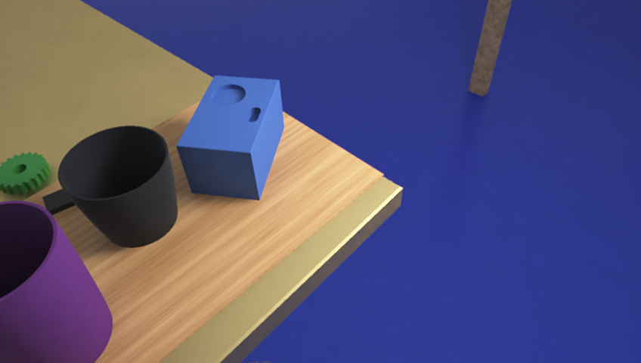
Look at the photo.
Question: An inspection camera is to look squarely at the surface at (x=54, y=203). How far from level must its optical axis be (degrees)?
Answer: 89 degrees

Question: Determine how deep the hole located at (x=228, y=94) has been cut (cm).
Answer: 0.5 cm

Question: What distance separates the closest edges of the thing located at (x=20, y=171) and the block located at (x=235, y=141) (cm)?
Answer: 14.8 cm

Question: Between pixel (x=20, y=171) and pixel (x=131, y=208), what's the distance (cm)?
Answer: 18.8 cm

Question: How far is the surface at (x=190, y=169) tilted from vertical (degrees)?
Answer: 0 degrees

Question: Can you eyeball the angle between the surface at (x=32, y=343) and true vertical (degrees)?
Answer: 1 degree

